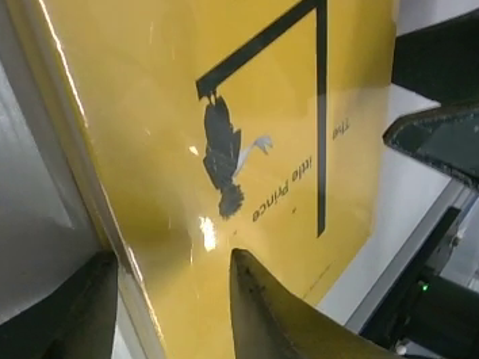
What is the forward (approach-axis) distance from the jaw tips to the yellow book? No need to be exact. Spell it out.
Answer: forty-three millimetres
Left/right offset of the yellow book with respect to the end effector? No need to be exact. Spell it out.
Answer: right: eight millimetres
